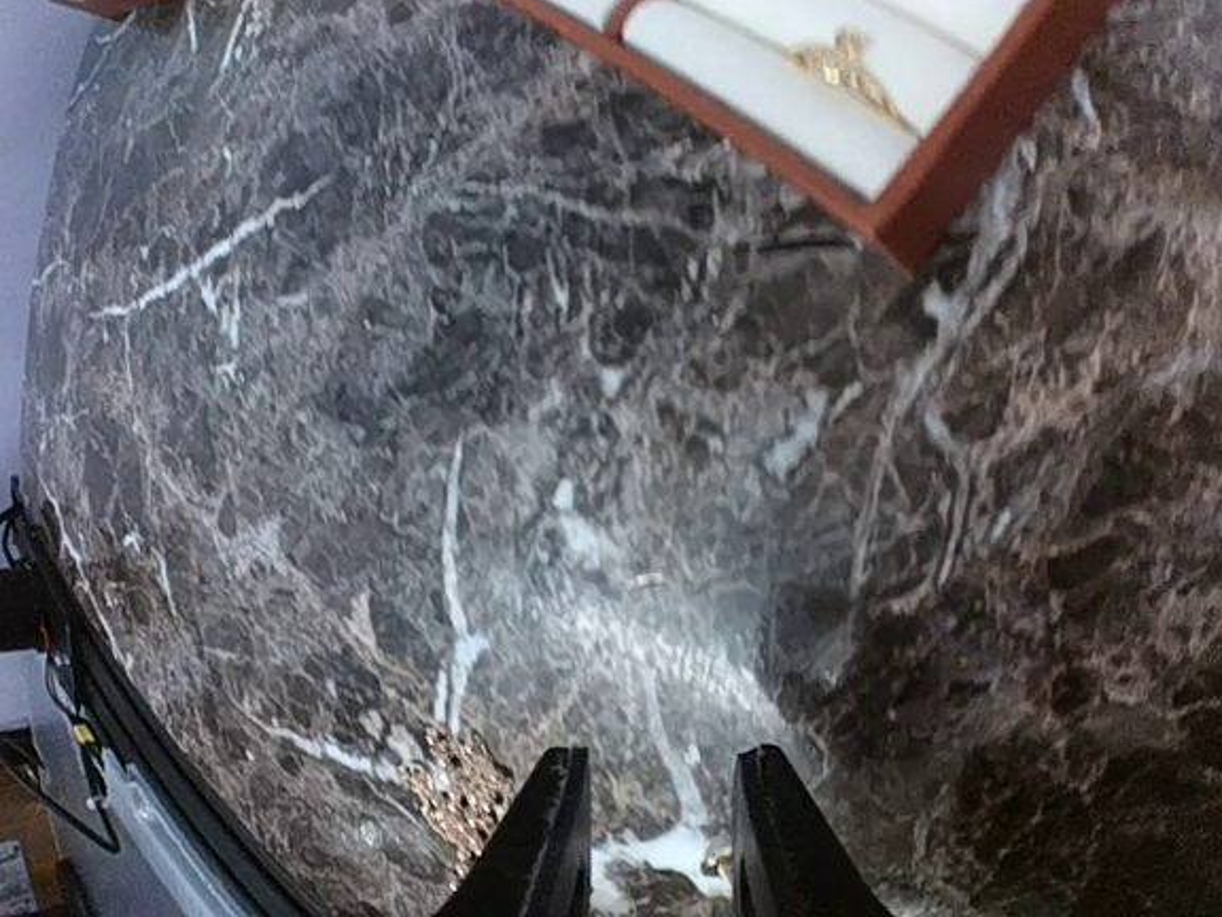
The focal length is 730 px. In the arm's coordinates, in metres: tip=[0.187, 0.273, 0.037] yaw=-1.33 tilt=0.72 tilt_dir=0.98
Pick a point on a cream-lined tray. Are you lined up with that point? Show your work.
Cream-lined tray: at (870, 45)
Where the gripper would land, going straight down: (745, 717)
Offset right in the picture ≈ 0.031 m
Offset up in the picture ≈ 0.101 m
Picture right, in the arm's axes = (cos(yaw), sin(yaw)) = (cos(-1.33), sin(-1.33)) = (0.238, -0.971)
Picture up, in the arm's axes = (-sin(yaw), cos(yaw)) = (0.971, 0.238)
Move = offset right × picture right + offset up × picture up = 0.031 × (0.238, -0.971) + 0.101 × (0.971, 0.238) = (0.105, -0.006) m
Target = tip + move = (0.187, 0.273) + (0.105, -0.006) = (0.292, 0.267) m
Length of the move = √(0.105² + (-0.006)²) = 0.105 m
Lined up (within 0.02 m)? 0.105 ≥ 0.02, so no
